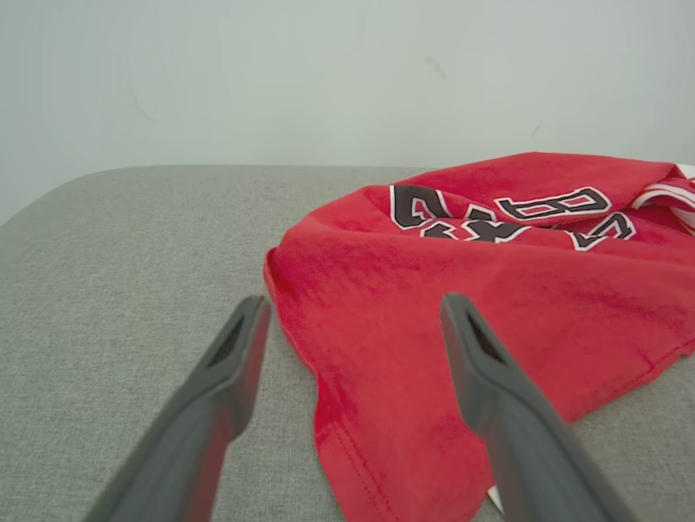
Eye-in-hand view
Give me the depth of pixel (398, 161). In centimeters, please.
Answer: 64.9
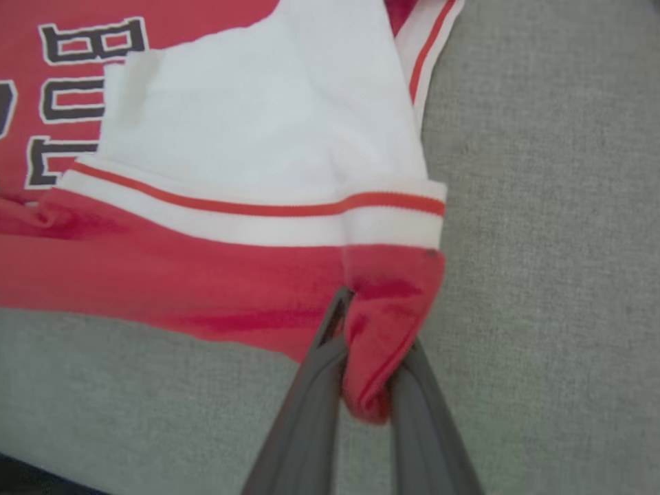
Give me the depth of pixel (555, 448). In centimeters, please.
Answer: 10.9
